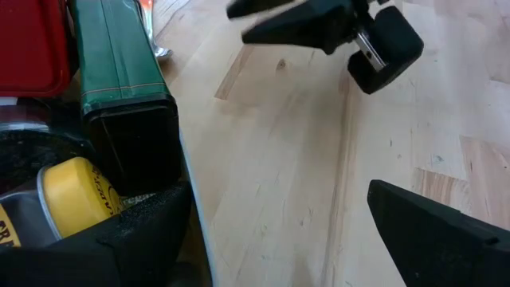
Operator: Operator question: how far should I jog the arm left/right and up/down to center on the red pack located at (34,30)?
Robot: 3.2 in to the left, 2.4 in up
